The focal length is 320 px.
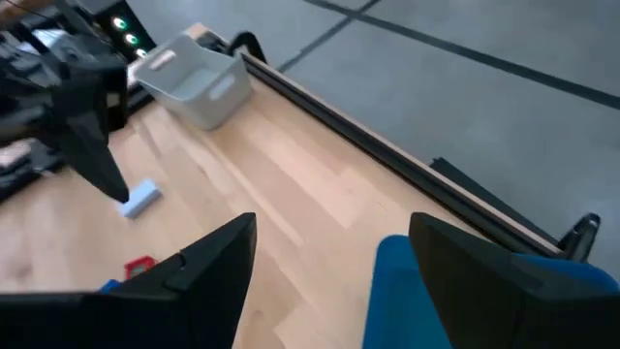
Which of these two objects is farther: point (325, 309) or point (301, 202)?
point (301, 202)

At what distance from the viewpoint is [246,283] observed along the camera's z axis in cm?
9.4

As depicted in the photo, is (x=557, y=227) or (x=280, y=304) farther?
(x=557, y=227)

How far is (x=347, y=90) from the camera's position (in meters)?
1.747

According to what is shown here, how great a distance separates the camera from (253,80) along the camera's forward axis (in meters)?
0.611

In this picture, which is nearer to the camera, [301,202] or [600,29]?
[301,202]

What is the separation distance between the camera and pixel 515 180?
1224 mm

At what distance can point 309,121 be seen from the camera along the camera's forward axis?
0.514 m

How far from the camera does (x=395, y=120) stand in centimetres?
154.1

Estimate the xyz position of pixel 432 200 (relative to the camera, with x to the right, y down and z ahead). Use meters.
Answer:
(0.153, 0.034, 0.388)

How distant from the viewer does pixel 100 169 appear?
0.197 meters

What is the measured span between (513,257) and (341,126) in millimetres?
422

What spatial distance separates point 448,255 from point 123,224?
1.697 feet

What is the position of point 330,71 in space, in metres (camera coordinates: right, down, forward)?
(0.131, -0.605, 1.878)

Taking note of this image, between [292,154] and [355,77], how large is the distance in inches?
56.72

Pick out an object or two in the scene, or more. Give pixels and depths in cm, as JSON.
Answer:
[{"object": "grey tray", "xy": [194, 79], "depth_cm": 65.2}]

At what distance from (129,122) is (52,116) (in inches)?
19.35

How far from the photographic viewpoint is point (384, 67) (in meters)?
1.786
